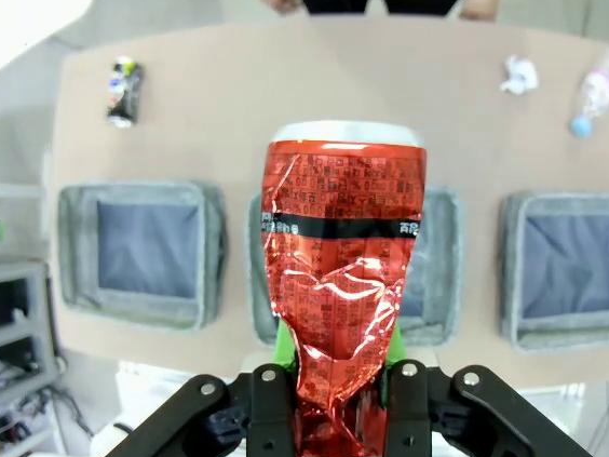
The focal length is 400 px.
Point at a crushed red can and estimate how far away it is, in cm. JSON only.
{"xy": [343, 180], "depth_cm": 9.7}
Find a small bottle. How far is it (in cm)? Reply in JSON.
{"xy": [599, 88], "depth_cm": 48.3}
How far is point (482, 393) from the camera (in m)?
0.091
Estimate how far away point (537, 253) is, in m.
0.545
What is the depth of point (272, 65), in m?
0.594
